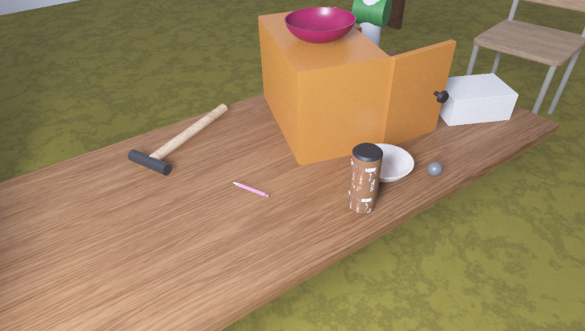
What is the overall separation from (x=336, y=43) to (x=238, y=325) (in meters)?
1.018

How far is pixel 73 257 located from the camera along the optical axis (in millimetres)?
701

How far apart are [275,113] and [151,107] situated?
5.901 ft

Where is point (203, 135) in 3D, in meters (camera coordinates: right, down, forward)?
(-0.219, -0.075, 0.992)

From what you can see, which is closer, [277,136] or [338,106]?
[338,106]

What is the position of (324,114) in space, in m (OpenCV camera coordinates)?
(0.064, -0.105, 0.824)

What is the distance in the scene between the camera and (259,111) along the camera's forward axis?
3.516 feet

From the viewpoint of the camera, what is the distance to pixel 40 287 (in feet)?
2.144

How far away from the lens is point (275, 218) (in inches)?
30.09

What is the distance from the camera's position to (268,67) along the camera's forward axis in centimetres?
99.4

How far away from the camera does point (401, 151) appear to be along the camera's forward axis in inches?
34.26

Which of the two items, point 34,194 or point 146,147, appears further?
point 146,147

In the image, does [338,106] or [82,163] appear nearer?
[338,106]

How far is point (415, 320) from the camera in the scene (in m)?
1.394

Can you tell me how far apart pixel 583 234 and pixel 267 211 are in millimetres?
1556

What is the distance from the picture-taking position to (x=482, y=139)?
949 mm

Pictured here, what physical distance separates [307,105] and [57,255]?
1.756 ft
